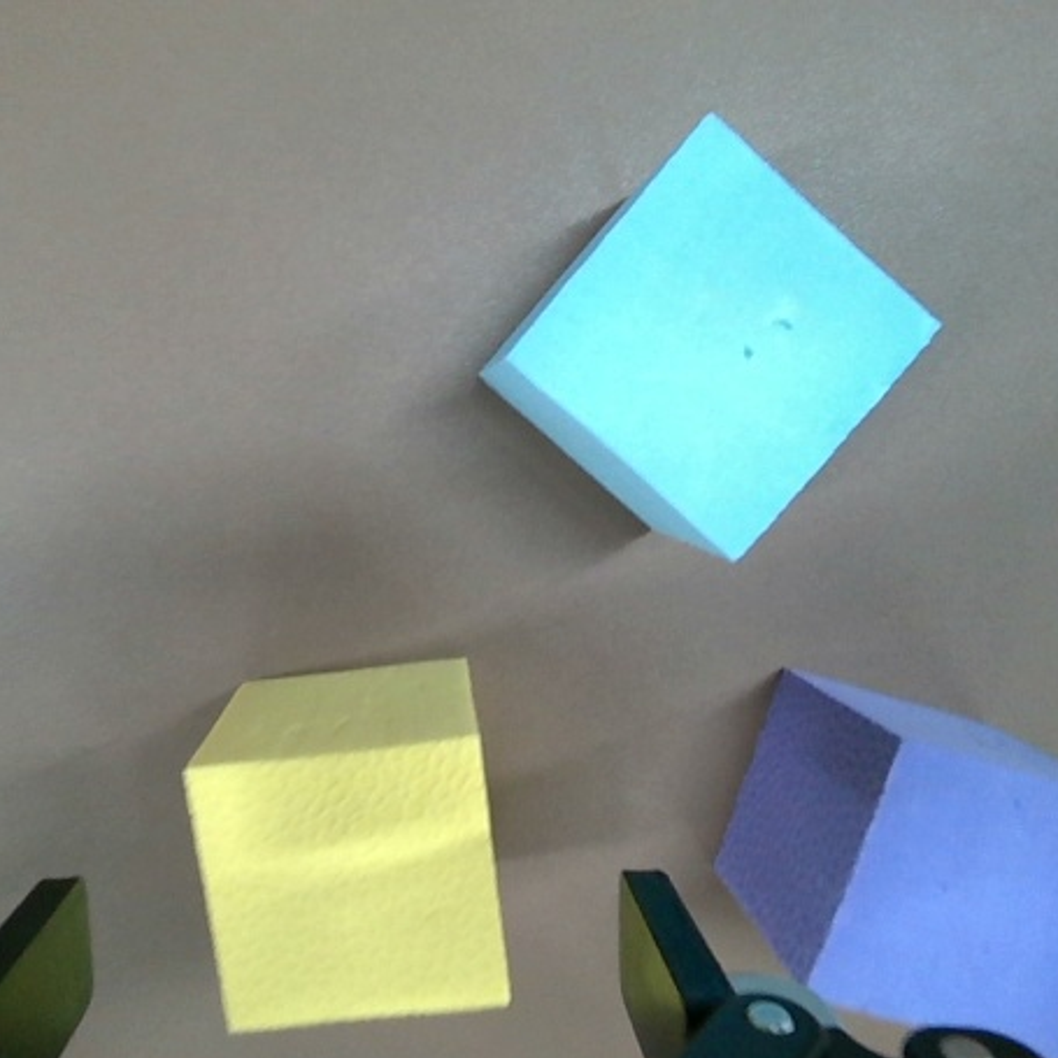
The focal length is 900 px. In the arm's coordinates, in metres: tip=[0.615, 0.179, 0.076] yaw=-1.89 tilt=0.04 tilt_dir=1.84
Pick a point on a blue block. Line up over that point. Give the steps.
Blue block: at (933, 870)
Going straight down, the gripper lands at: (363, 848)
Gap right in the image ≈ 0.119 m
Gap up in the image ≈ -0.008 m
Image right, in the arm's axes = (cos(yaw), sin(yaw)) = (cos(-1.89), sin(-1.89)) = (-0.314, -0.949)
Image up, in the arm's axes = (-sin(yaw), cos(yaw)) = (0.949, -0.314)
Move = gap right × image right + gap up × image up = 0.119 × (-0.314, -0.949) + (-0.008) × (0.949, -0.314) = (-0.045, -0.110) m
New position = tip + move = (0.615, 0.179) + (-0.045, -0.110) = (0.570, 0.069) m
Length of the move = √((-0.045)² + (-0.110)²) = 0.119 m
Lined up already (within 0.02 m)? 0.119 ≥ 0.02, so no
